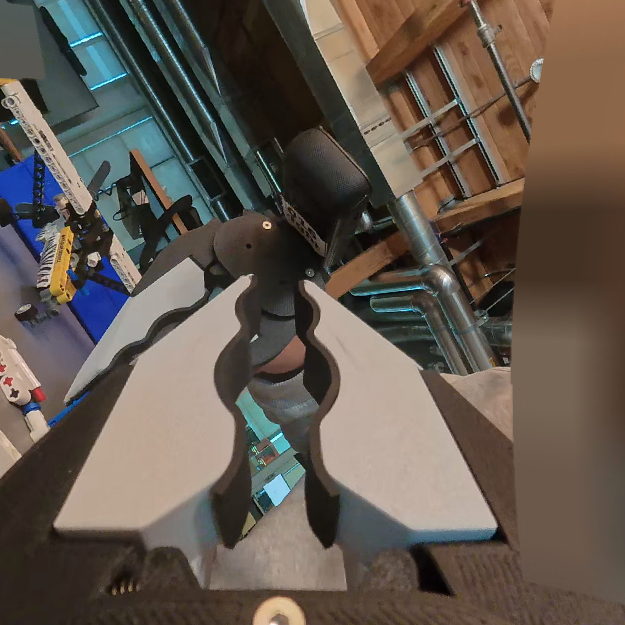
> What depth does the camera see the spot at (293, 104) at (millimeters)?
approximately 4409 mm
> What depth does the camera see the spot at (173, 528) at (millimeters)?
approximately 63 mm
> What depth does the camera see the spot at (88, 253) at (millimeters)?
approximately 376 mm
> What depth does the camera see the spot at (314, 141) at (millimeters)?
approximately 204 mm
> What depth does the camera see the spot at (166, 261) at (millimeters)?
approximately 253 mm
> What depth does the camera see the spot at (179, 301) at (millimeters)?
approximately 244 mm
